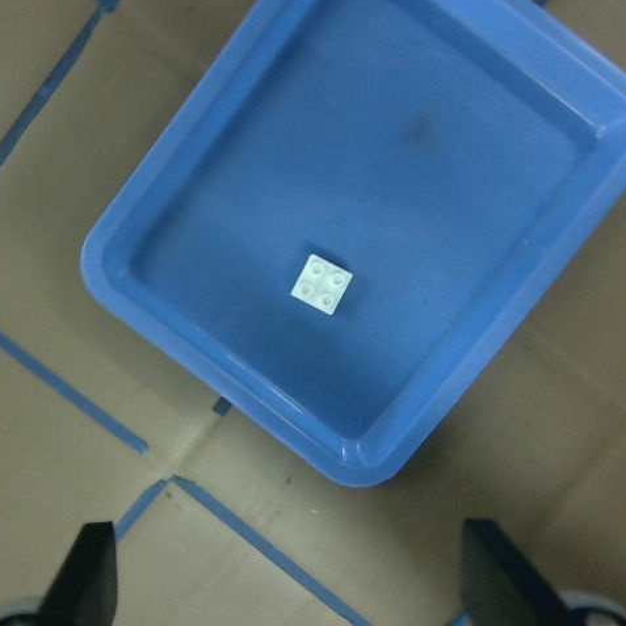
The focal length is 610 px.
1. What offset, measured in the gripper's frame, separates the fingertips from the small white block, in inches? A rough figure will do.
right by 2 inches, up by 2 inches and forward by 10 inches
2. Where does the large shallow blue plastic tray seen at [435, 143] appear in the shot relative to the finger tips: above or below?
above
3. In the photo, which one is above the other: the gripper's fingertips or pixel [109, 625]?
the gripper's fingertips
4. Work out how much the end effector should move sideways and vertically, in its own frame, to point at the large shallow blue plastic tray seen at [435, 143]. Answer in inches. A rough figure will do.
right by 5 inches and up by 6 inches
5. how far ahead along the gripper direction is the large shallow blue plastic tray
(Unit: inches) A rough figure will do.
around 11 inches
